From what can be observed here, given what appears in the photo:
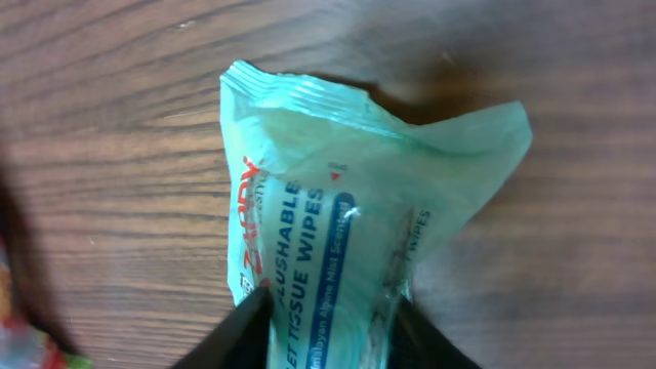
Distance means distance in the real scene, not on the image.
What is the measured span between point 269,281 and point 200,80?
7.2cm

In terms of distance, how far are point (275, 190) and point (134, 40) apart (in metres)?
0.08

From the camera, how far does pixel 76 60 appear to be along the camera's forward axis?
118 mm

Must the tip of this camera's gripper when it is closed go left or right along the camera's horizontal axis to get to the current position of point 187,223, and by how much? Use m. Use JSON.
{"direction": "left", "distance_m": 0.055}

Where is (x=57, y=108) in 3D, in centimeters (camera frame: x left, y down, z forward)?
(10.3, -2.9, 12.7)

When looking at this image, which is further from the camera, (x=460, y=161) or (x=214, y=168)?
(x=214, y=168)

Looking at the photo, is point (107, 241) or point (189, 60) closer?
point (189, 60)

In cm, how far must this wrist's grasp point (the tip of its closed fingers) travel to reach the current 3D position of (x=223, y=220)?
5.5

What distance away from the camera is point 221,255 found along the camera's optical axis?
0.442 feet

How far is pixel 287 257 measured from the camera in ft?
0.25

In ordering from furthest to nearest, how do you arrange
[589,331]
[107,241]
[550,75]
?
1. [107,241]
2. [589,331]
3. [550,75]

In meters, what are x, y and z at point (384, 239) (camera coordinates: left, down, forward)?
(-0.014, 0.013, 0.075)

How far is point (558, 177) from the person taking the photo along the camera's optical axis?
99 millimetres

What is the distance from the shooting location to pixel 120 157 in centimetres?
12.9

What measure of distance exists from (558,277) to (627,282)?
2.0cm

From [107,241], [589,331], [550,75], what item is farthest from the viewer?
[107,241]

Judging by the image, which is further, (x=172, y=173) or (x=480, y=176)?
(x=172, y=173)

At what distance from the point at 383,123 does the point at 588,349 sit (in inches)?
4.29

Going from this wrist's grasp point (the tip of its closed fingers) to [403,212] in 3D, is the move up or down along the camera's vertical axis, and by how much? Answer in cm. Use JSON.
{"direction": "up", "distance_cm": 2.8}

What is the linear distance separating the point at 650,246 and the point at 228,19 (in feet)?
0.48

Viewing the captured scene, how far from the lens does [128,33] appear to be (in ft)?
0.36

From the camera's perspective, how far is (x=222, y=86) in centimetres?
10.8

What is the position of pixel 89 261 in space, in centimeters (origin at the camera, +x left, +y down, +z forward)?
(10.9, 3.6, 15.2)

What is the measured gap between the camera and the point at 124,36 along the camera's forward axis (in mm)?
111

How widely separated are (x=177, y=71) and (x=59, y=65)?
0.158 feet

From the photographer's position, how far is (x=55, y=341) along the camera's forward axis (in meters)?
0.18

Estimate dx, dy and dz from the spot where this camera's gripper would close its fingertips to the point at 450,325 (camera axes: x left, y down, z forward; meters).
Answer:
(-0.047, 0.019, 0.029)
